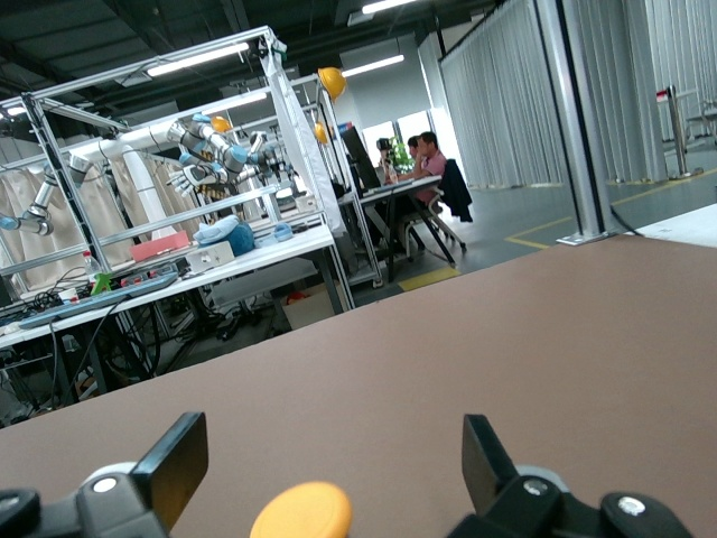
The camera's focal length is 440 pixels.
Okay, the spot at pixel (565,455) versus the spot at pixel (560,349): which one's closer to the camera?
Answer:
The spot at pixel (565,455)
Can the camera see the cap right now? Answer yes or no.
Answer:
Yes
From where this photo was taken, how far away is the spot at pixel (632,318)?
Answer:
Approximately 37.8 cm
